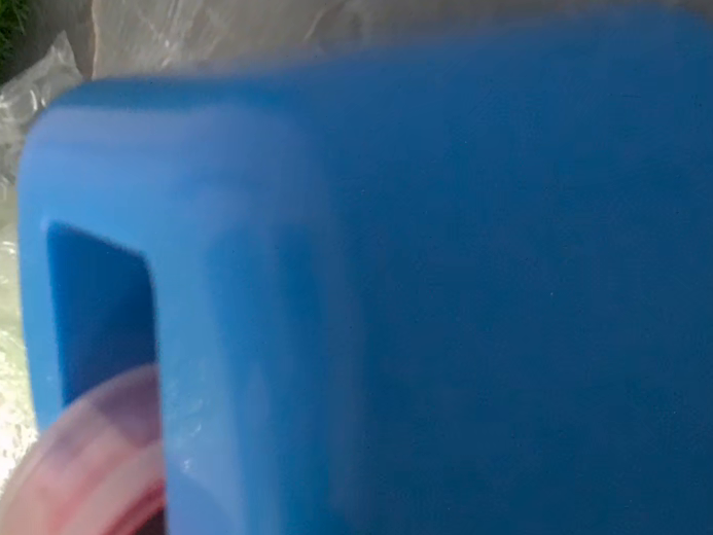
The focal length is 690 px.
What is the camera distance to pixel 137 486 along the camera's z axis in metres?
0.056

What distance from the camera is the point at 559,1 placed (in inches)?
3.06

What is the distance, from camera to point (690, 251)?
0.059 metres

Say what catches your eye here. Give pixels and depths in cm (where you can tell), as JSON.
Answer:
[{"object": "tape roll", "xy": [68, 533], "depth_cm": 5.4}, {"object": "blue tape dispenser", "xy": [441, 404]}]

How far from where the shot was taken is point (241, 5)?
113 millimetres
